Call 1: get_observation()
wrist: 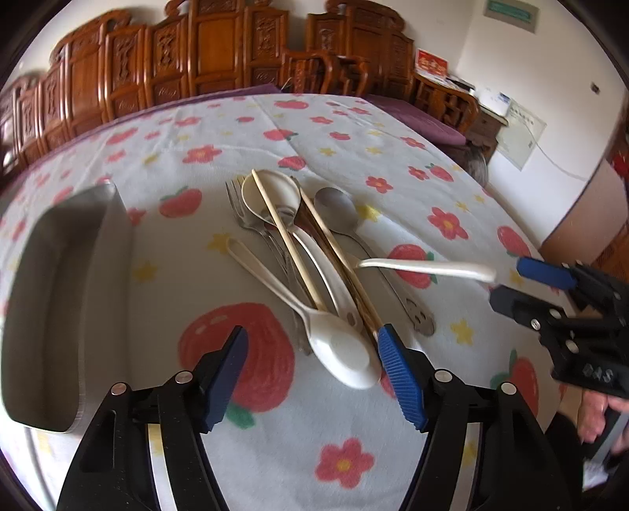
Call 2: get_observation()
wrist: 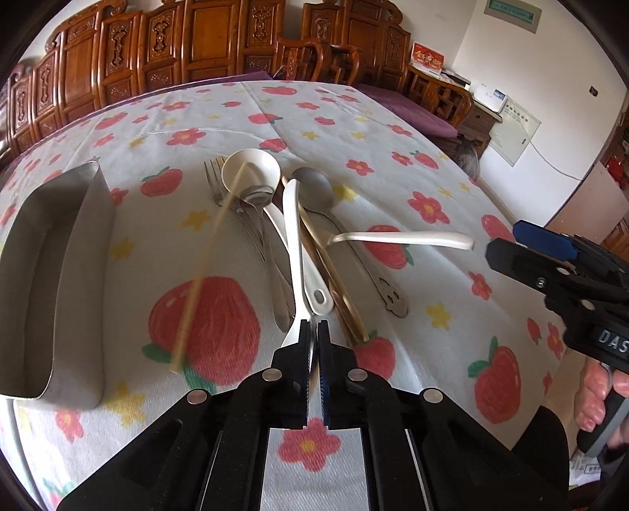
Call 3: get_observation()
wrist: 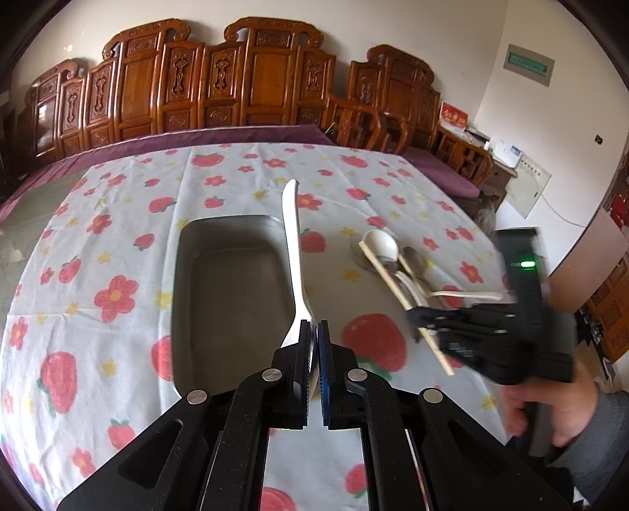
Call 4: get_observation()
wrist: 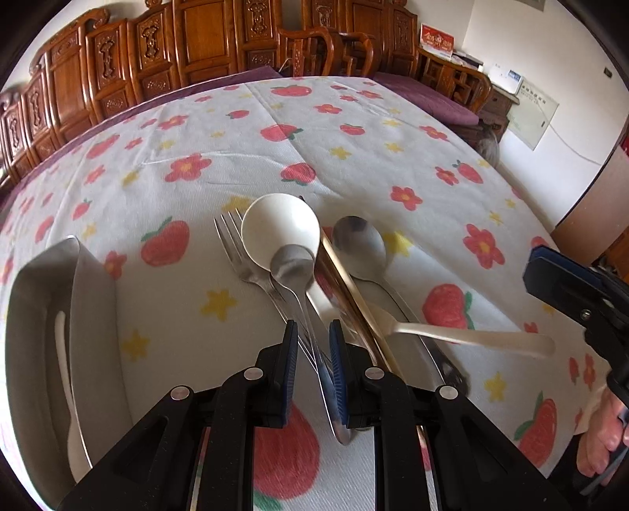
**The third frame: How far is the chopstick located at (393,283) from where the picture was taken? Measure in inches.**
The chopstick located at (393,283) sits about 11.9 inches away.

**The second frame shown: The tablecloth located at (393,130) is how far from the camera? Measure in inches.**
Around 15.3 inches.

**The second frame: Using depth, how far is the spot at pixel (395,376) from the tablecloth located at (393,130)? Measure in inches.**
Around 16.7 inches.

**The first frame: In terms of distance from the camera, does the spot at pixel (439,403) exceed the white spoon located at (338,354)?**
nope

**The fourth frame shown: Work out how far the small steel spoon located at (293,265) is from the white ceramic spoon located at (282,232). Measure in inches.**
I get 1.1 inches.

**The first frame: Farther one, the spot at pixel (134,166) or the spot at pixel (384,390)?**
The more distant is the spot at pixel (134,166).

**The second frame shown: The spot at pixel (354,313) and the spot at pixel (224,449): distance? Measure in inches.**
roughly 5.0 inches

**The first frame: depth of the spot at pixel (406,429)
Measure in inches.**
4.9 inches or so.

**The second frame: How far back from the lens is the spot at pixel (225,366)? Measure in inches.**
5.1 inches or so.

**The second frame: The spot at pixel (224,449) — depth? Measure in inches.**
1.8 inches, roughly.

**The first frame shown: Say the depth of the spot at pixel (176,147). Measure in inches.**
Somewhere near 11.4 inches.

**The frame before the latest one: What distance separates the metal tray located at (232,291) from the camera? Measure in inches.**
10.4 inches, roughly.

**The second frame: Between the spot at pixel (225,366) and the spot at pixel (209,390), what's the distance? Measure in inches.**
0.7 inches or so.

